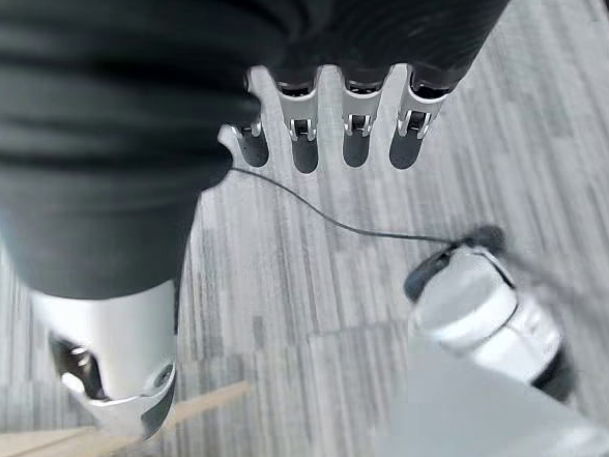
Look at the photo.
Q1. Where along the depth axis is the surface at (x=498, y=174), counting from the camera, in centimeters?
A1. 59.9 cm

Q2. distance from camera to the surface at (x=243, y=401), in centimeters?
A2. 61.7 cm

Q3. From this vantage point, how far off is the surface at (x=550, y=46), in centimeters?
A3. 63.8 cm

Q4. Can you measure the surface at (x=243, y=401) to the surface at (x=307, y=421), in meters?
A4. 0.127 m

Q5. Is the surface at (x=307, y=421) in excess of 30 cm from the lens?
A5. yes

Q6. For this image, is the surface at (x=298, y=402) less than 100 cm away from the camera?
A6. yes

